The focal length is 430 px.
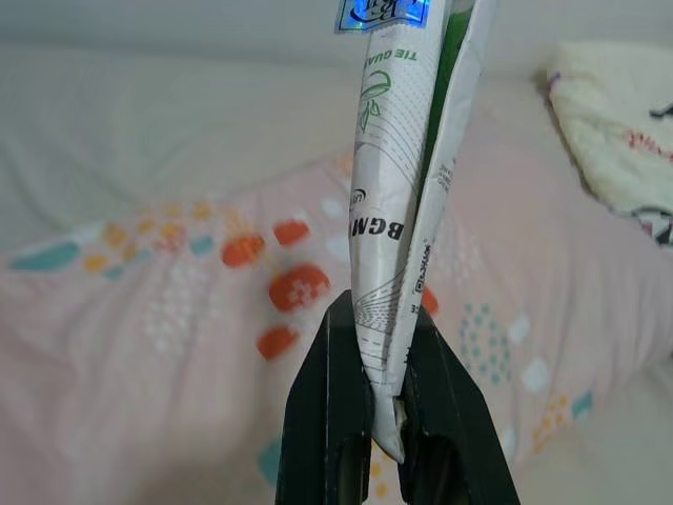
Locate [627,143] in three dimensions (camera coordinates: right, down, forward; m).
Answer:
(0.453, -0.169, 0.654)

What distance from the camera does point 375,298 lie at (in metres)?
0.07

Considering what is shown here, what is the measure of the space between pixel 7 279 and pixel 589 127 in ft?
2.59

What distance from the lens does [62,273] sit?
12.51 inches

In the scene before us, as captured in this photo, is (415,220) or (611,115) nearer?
(415,220)

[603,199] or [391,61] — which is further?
[603,199]

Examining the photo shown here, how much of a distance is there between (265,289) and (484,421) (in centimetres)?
26.4

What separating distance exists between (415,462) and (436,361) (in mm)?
17

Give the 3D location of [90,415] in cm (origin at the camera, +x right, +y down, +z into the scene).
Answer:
(-15.6, 10.3, 26.6)

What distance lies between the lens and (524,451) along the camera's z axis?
33.9 centimetres

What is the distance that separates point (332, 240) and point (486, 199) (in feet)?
0.54

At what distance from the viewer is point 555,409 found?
35.3 centimetres

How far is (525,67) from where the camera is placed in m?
0.80

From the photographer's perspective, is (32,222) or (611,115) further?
(611,115)

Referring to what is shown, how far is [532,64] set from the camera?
801 mm

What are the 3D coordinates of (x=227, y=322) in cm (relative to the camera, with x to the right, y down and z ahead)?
(-7.9, 5.1, 30.3)

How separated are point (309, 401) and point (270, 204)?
1.033 feet

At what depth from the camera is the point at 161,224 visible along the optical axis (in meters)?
0.35

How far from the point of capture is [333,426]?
0.07 metres

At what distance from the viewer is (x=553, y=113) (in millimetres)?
757

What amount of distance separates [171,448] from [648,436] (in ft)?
1.43

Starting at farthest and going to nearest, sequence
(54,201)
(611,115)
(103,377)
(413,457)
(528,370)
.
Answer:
(611,115), (54,201), (528,370), (103,377), (413,457)

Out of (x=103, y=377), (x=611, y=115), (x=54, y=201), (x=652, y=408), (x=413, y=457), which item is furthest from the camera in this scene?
(x=611, y=115)
